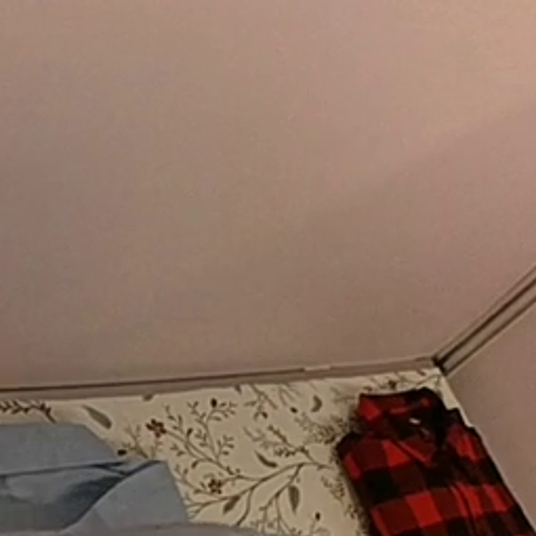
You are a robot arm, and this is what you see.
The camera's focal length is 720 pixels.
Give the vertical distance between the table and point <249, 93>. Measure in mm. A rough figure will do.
321mm
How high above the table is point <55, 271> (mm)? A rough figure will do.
147mm
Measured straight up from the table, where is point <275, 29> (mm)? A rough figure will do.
365mm
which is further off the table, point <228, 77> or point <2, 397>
point <228, 77>
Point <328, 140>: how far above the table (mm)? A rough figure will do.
301mm
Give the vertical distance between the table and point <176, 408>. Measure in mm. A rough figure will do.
0mm
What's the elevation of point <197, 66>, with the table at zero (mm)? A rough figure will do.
329mm
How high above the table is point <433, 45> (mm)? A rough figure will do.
397mm
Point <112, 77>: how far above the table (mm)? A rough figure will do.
309mm
